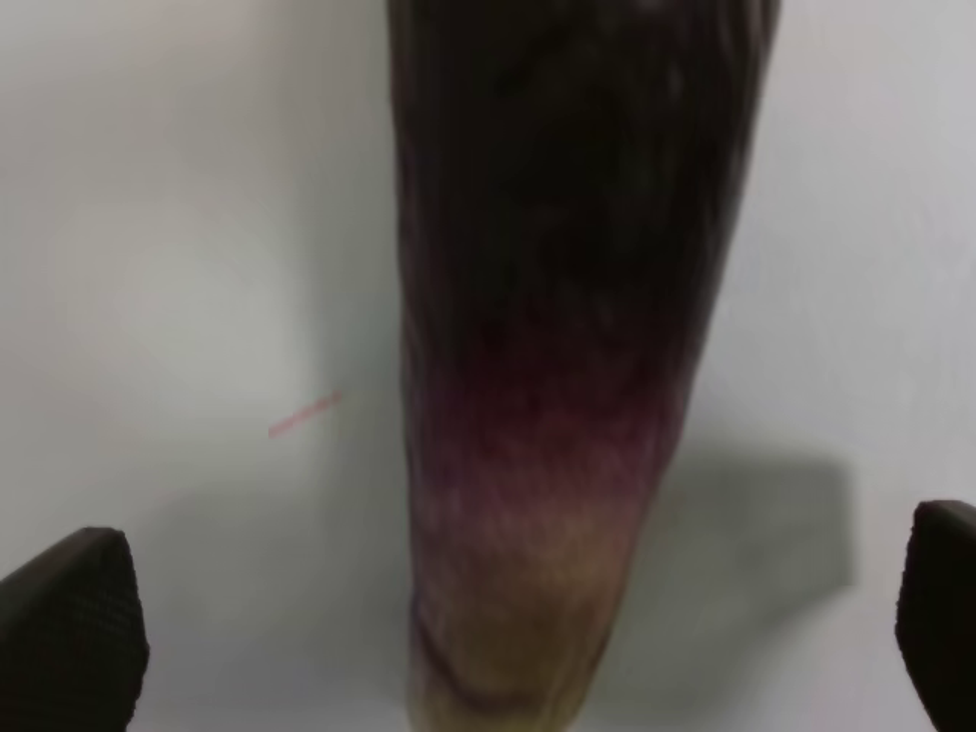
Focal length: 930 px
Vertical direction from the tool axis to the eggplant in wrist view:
up
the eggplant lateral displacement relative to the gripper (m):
0.002 right
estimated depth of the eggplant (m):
0.097
